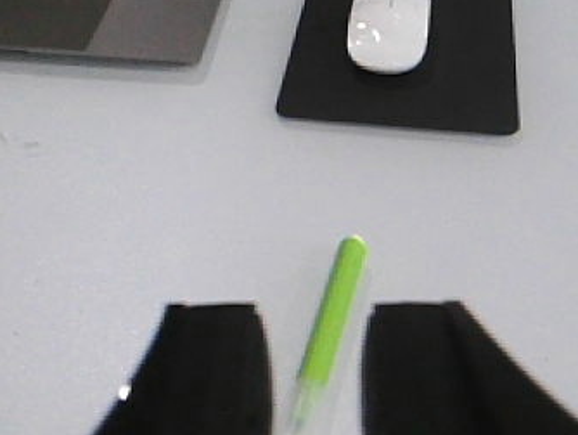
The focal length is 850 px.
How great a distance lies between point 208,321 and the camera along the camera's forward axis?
112mm

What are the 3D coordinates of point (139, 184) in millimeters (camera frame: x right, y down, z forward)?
(-94, -21, 534)

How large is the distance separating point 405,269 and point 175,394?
15.59 inches

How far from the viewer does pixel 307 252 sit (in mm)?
495

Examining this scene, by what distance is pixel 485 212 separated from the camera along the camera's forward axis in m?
0.512

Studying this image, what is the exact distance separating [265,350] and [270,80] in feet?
1.666

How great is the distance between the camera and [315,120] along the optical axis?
57.1cm

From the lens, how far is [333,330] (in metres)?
0.444

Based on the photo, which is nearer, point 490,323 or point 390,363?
point 390,363

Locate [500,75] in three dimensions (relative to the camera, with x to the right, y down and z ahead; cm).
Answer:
(15.1, -10.1, 59.9)

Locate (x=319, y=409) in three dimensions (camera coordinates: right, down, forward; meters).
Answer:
(0.015, 0.093, 0.427)

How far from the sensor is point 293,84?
1.960 feet

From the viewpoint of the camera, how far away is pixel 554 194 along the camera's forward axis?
0.521m

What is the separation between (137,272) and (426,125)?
214 mm

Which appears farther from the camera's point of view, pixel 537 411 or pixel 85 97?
pixel 85 97

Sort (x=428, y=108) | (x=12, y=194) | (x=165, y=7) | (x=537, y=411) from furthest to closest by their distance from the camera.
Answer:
(x=165, y=7) > (x=428, y=108) > (x=12, y=194) > (x=537, y=411)

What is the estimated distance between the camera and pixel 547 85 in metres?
0.594

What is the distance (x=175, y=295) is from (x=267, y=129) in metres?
0.145

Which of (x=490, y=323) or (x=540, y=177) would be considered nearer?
(x=490, y=323)

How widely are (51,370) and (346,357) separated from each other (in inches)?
5.93

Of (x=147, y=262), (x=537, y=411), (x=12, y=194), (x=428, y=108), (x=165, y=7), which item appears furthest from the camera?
(x=165, y=7)

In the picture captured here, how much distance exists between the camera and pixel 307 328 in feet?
1.505

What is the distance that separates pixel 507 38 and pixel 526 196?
0.535 feet
